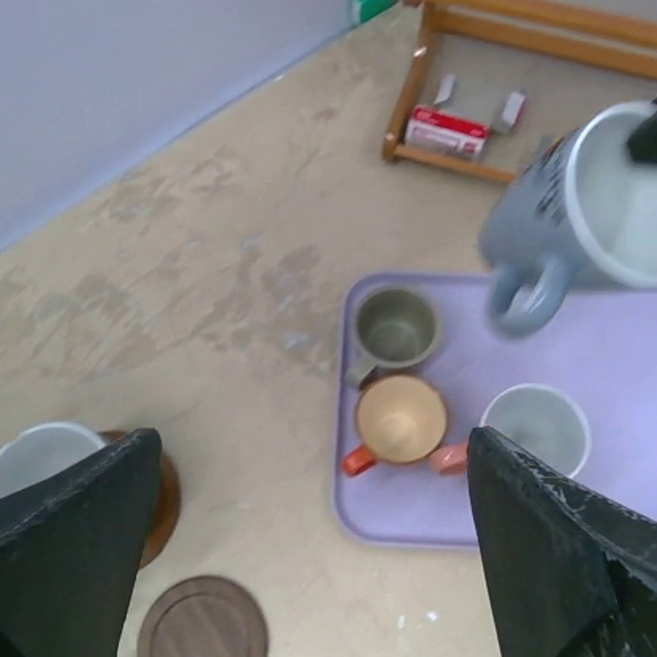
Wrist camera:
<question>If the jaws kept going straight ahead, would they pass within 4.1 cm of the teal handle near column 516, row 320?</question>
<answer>no</answer>
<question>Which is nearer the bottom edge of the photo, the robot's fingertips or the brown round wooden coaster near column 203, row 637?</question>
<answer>the brown round wooden coaster near column 203, row 637</answer>
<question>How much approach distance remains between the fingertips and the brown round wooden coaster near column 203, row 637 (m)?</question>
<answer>approximately 0.052 m</answer>
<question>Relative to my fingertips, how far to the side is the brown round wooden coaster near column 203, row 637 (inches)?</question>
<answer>left 3.6 in</answer>
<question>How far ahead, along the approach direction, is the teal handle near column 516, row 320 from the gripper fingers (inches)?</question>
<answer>approximately 3.3 in</answer>
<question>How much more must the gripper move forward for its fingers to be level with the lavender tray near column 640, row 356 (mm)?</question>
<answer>approximately 240 mm</answer>
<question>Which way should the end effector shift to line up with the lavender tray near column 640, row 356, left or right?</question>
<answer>right</answer>
